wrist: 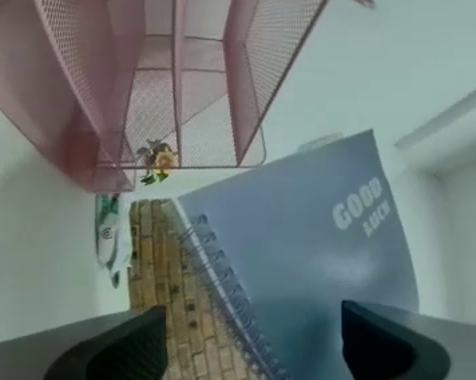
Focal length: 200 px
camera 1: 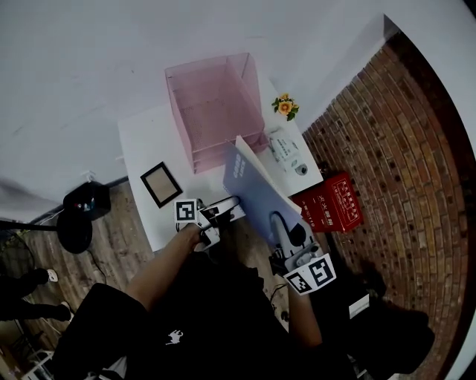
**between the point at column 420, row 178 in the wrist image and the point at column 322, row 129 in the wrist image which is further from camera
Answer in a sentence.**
Given the point at column 420, row 178 in the wrist image and the point at column 322, row 129 in the wrist image, the farther one from the lens is the point at column 420, row 178 in the wrist image.

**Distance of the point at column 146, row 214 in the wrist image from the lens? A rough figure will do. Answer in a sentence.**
The z-distance from the camera to the point at column 146, row 214 in the wrist image is 844 millimetres.

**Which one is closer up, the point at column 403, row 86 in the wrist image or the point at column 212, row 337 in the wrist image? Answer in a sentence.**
From the camera's viewpoint, the closer of the point at column 403, row 86 in the wrist image and the point at column 212, row 337 in the wrist image is the point at column 403, row 86 in the wrist image.

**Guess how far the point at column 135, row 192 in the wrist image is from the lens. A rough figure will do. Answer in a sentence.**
Relative to the camera, the point at column 135, row 192 in the wrist image sits at a depth of 817 millimetres.

